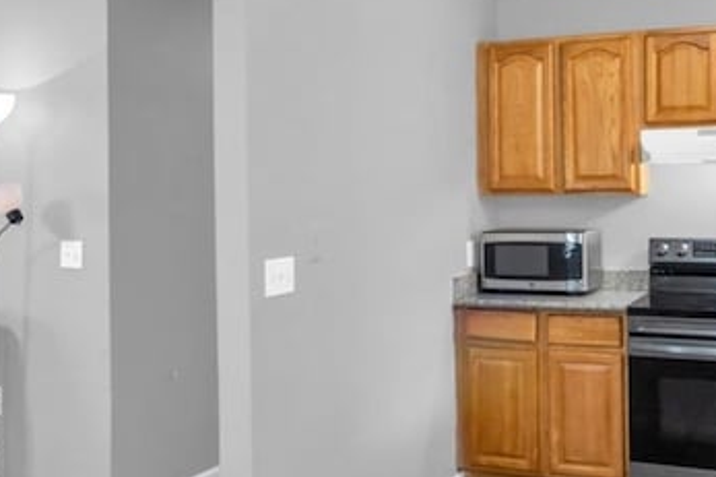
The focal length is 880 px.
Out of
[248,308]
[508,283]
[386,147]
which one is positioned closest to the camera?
[248,308]

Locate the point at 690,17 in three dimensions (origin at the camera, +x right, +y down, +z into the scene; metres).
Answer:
(1.63, -1.09, 4.25)

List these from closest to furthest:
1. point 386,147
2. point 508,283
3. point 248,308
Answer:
point 248,308
point 386,147
point 508,283

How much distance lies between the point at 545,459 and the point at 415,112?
169cm

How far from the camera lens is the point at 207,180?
4.28 metres

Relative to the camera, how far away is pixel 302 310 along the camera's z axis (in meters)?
3.00

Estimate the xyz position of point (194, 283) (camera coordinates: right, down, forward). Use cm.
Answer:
(-76, 21, 421)

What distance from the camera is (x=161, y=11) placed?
4.00m

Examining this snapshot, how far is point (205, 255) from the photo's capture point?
14.0ft

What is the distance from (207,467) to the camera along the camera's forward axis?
4.33m

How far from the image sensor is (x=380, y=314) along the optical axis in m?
3.52

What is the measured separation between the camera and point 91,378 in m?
3.82

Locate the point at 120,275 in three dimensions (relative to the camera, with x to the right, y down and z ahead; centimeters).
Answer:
(-100, 16, 382)

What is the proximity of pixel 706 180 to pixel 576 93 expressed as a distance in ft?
2.54

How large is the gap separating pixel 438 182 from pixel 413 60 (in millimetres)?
586

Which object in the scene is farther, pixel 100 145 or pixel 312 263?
pixel 100 145

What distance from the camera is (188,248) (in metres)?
4.17

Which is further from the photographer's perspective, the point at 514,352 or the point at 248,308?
the point at 514,352

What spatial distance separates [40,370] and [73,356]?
201mm

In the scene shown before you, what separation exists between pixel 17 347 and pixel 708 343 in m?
2.99

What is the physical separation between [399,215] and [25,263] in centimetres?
166

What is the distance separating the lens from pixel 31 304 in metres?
3.96

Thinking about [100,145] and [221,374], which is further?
[100,145]
